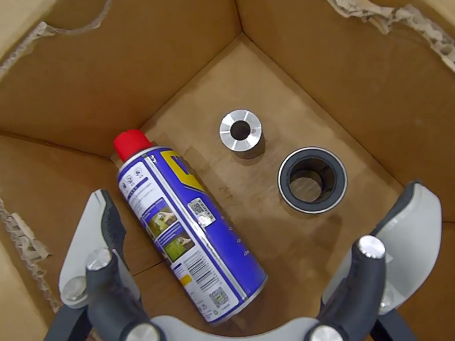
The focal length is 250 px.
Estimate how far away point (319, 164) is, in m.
0.195
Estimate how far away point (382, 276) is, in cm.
7.1
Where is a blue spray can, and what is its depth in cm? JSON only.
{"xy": [189, 226], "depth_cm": 20.2}
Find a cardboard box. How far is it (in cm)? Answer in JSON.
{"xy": [362, 82], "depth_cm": 17.1}
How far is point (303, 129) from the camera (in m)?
0.261
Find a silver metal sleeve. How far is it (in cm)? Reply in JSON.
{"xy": [240, 132], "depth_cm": 23.0}
